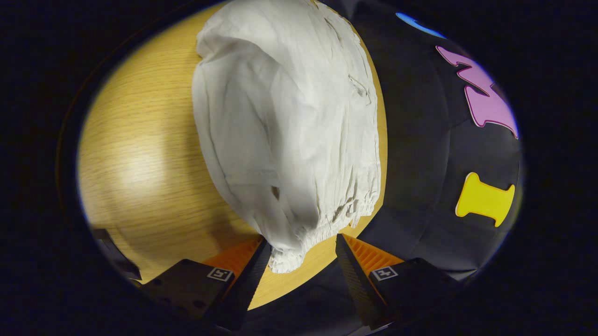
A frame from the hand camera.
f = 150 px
nearer the camera? the spot at x=241, y=205 or the spot at x=329, y=164
Answer in a sentence. -> The closer one is the spot at x=241, y=205.
How distant is the spot at x=320, y=130 from the spot at x=181, y=201 (cm)? Tell me briefly. -> Close to 14.8 cm.
Estimate how far from the lens the spot at x=313, y=171 is. Use cm. Answer in a sentence. -> I'd say 15.2 cm.
Distance of the spot at x=214, y=183 from the lens (cm)? Answer in a sentence. -> I'd estimate 9.5 cm.
Not the pixel distance, the real one: how far is the spot at x=214, y=183 from the spot at x=329, y=164 (cm)? Answer in a sentence. -> It comes to 12.5 cm.
I want the one farther from the camera, the spot at x=413, y=241 or the spot at x=181, y=201. Answer in a sentence. -> That would be the spot at x=413, y=241.
